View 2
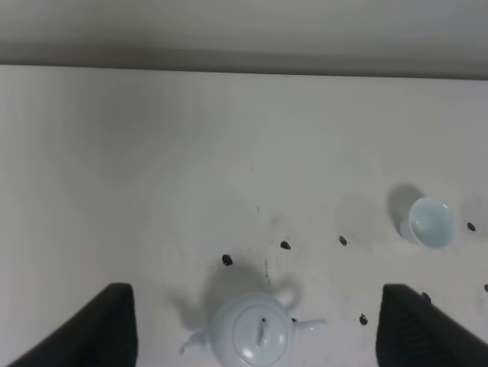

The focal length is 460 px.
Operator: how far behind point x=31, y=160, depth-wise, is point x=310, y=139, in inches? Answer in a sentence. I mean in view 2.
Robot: The range offset of point x=310, y=139 beyond point x=31, y=160 is 3.8 inches.
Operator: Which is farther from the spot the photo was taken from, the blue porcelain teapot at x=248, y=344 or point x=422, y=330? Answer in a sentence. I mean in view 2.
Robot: Seen from the camera, of the blue porcelain teapot at x=248, y=344 and point x=422, y=330 the further one is the blue porcelain teapot at x=248, y=344.
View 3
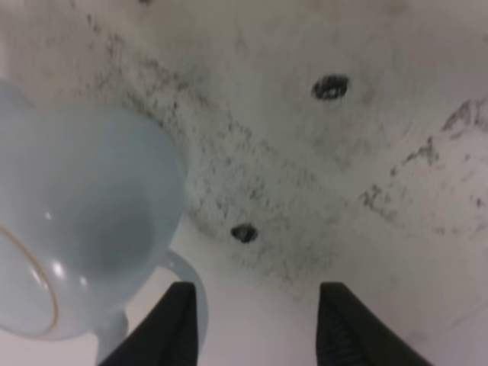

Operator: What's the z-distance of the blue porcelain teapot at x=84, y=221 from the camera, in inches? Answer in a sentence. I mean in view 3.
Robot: Seen from the camera, the blue porcelain teapot at x=84, y=221 lies at a depth of 5.3 inches.
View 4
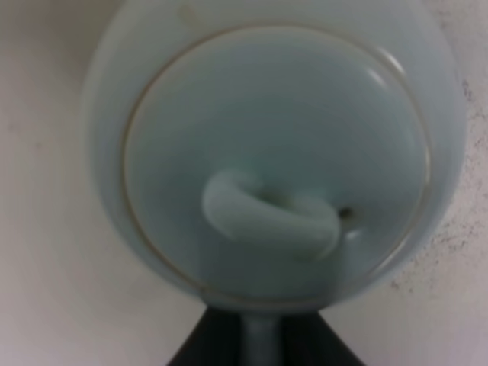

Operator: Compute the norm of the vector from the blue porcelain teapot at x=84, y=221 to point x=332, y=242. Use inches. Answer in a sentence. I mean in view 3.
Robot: Point x=332, y=242 lies at a distance from the blue porcelain teapot at x=84, y=221 of about 3.5 inches.
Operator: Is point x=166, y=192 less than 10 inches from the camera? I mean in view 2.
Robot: no
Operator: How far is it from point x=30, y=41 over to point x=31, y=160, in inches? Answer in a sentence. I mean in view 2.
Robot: Point x=30, y=41 and point x=31, y=160 sit about 5.6 inches from each other.
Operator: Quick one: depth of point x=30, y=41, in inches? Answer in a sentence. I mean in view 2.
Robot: Measured from the camera, point x=30, y=41 is 19.2 inches away.
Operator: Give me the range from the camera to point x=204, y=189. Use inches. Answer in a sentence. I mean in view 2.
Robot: The distance between the lens and point x=204, y=189 is 18.7 inches.
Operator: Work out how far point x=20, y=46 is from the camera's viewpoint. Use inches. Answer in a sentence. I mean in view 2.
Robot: The camera depth at point x=20, y=46 is 19.4 inches.
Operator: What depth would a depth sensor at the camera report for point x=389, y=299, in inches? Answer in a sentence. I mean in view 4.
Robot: The distance from the camera to point x=389, y=299 is 6.7 inches.
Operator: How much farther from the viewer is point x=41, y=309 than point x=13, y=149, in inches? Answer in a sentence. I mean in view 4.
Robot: From the viewpoint, point x=41, y=309 is farther than point x=13, y=149 by approximately 1.1 inches.
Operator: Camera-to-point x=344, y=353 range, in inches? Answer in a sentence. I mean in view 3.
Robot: The camera depth at point x=344, y=353 is 3.8 inches.
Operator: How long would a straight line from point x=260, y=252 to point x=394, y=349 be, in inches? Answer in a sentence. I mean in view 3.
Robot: The straight-line distance between point x=260, y=252 and point x=394, y=349 is 4.1 inches.
